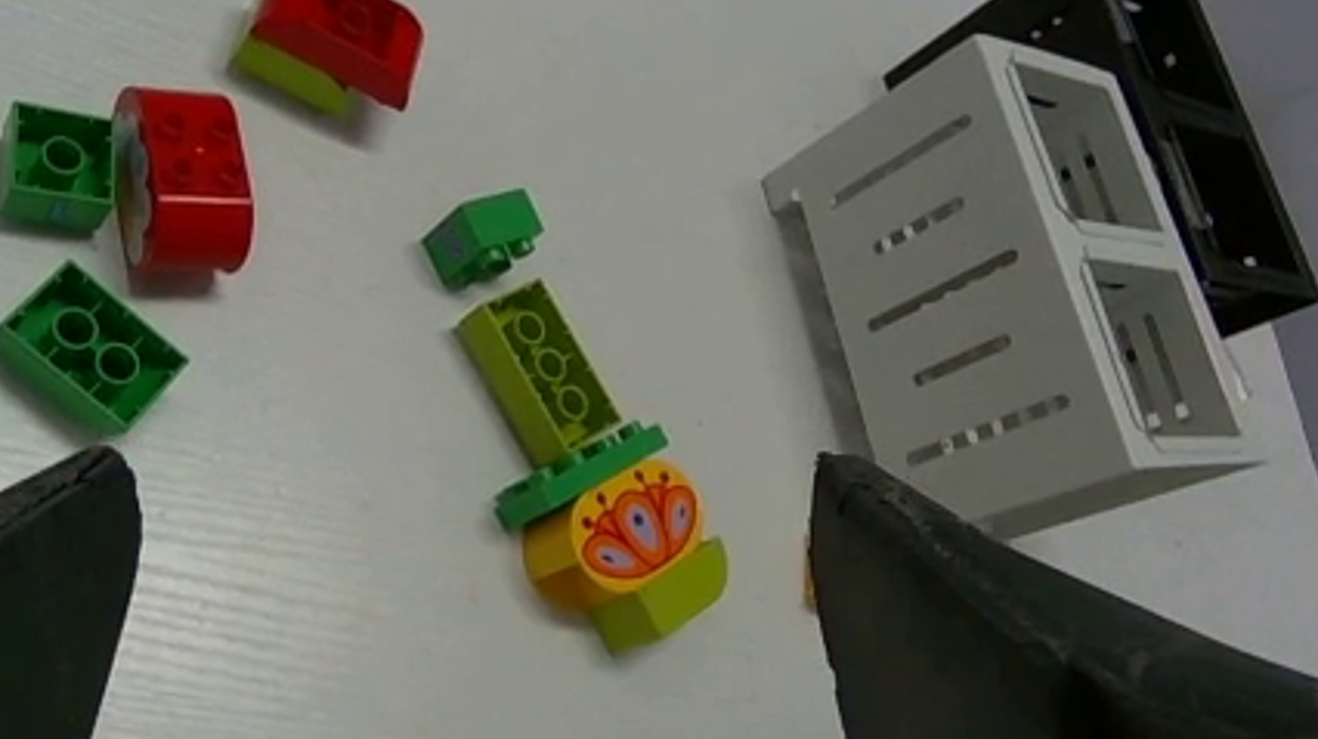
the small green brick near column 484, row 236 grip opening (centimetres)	2.9
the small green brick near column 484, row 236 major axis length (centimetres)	4.2
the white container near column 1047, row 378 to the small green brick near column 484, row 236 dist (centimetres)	22.6
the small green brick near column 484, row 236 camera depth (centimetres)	44.7
